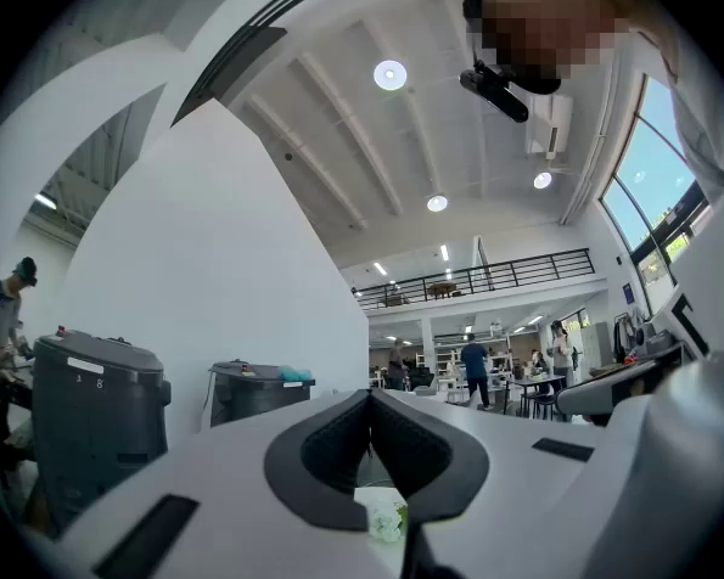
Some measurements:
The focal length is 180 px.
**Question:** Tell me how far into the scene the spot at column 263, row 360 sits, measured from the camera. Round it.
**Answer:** 155 cm

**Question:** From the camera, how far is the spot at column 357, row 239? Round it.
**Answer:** 679 cm

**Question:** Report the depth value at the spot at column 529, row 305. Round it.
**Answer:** 389 cm

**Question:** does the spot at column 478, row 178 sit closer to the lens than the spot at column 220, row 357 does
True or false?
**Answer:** False

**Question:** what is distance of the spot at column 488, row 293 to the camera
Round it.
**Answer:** 434 cm

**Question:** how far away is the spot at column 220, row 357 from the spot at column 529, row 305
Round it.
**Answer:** 624 cm

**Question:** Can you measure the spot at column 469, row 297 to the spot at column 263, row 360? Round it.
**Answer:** 489 cm

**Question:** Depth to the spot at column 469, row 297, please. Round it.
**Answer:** 455 cm

